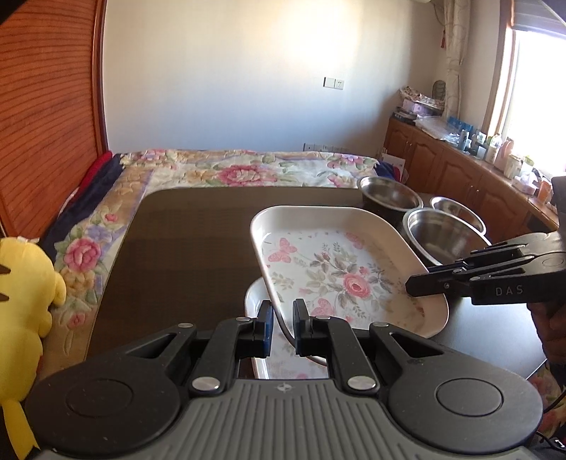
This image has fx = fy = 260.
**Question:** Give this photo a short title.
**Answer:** Flowered Tray Above a Dark Table

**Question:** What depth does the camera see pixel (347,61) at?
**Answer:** 5.7 ft

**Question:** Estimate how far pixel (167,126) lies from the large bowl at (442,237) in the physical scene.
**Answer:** 6.9 ft

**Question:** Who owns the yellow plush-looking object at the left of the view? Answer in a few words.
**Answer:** Can't tell from the photo.

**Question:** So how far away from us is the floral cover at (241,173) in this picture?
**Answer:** 3.8 ft

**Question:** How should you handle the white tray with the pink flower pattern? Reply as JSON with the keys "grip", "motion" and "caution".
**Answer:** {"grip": "hold it firmly by the rim without squeezing hard", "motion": "move it slowly and lower it flat onto a clear spot", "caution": "keep it from knocking against the metal bowls"}

